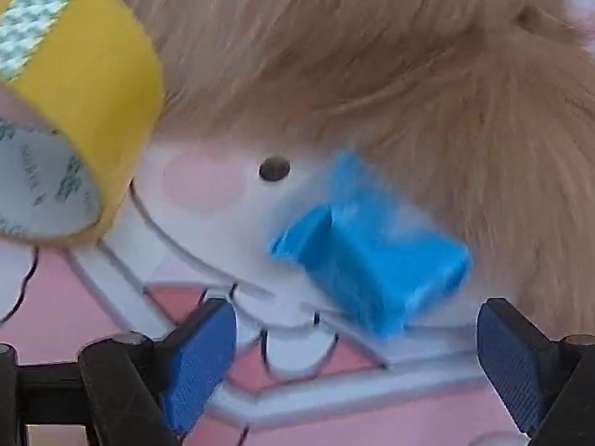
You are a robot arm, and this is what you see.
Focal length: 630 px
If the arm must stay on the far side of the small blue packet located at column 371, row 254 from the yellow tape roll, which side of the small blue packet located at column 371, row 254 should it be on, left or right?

Right

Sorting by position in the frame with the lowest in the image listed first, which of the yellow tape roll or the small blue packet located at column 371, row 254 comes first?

The small blue packet

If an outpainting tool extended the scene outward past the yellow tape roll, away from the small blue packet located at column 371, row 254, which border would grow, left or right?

Left

